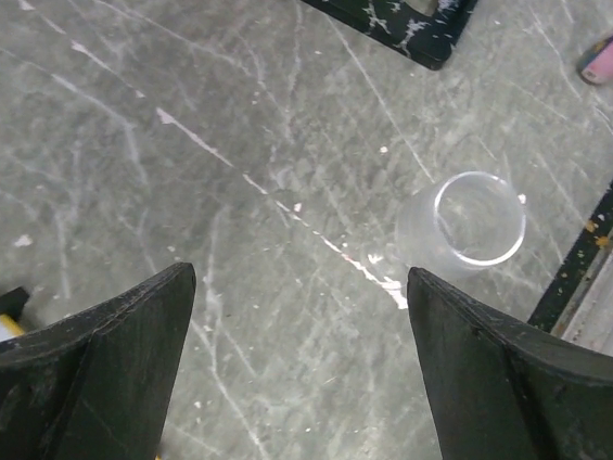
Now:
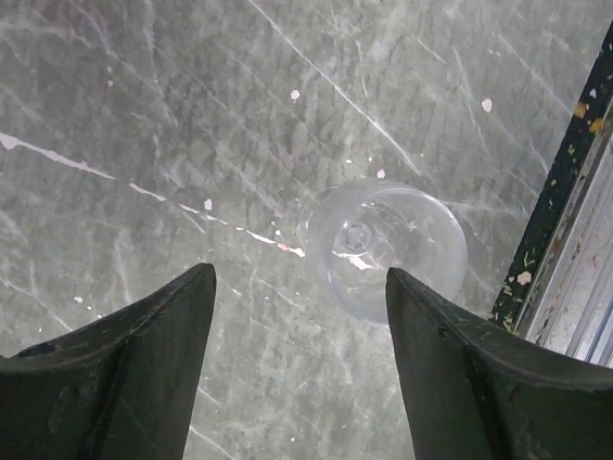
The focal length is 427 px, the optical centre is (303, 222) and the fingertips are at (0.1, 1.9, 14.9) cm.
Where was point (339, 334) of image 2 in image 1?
[372, 343]
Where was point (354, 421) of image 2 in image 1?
[366, 429]
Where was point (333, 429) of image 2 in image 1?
[346, 430]
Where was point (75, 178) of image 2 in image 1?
[204, 157]
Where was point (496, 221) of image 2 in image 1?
[516, 288]
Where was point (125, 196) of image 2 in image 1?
[236, 182]
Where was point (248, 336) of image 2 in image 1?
[297, 322]
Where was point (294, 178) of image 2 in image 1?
[368, 208]
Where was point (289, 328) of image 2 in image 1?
[332, 325]
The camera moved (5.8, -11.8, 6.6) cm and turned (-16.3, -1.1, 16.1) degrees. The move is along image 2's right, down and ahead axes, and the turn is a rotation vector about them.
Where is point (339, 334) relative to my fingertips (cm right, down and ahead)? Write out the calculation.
Match in image 1: (372, 343)
Lens distortion: small
Without the rotation = (372, 343) rotated by (16.3, 1.1, -16.1) degrees = (391, 196)
Shift in y = 196 - 334 = -138 px
Pixels from centre = 196 - 222 = -26 px
Depth = (focal length × move down - pixels from centre × move ahead) / shift = (427 × (-11.8) - (-26) × 6.6) / (-138) = (-5038.6 - (-171.6)) / (-138) = -4867 / (-138) = 35.3 cm
Right of the camera ≈ 2.9 cm
Down from the camera ≈ 9.4 cm
From the fingertips = (right, down, depth) - fingertips = (2.9, 9.4, 35.3) - (0.1, 1.9, 14.9) = (2.8, 7.5, 20.4) cm
Between the fingers? no
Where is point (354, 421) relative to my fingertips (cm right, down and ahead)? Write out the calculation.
Match in image 1: (366, 429)
Lens distortion: small
Without the rotation = (366, 429) rotated by (16.3, 1.1, -16.1) degrees = (403, 272)
Shift in y = 272 - 421 = -149 px
Pixels from centre = 272 - 222 = 50 px
Depth = (focal length × move down - pixels from centre × move ahead) / shift = (427 × (-11.8) - 50 × 6.6) / (-149) = (-5038.6 - 330) / (-149) = -5368.6 / (-149) = 36.0 cm
Right of the camera ≈ 4.3 cm
Down from the camera ≈ 17.0 cm
From the fingertips = (right, down, depth) - fingertips = (4.3, 17.0, 36.0) - (0.1, 1.9, 14.9) = (4.2, 15.1, 21.1) cm
Between the fingers? no
